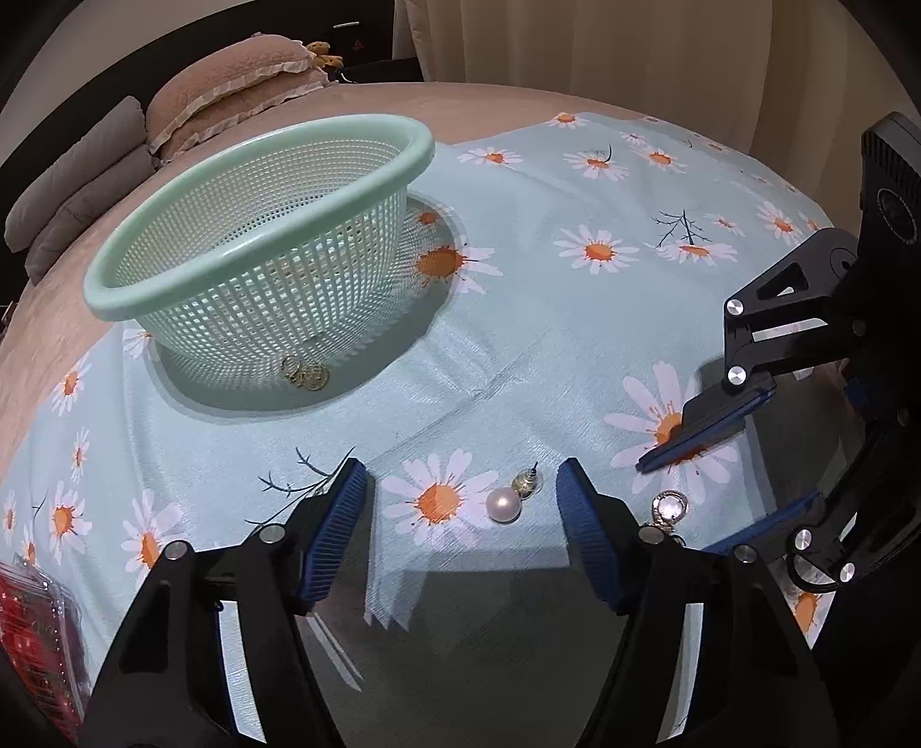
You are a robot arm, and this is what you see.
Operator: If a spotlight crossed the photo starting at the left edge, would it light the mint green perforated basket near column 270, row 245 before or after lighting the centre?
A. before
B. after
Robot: A. before
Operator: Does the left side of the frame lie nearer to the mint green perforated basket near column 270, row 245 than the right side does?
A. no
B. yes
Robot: B. yes
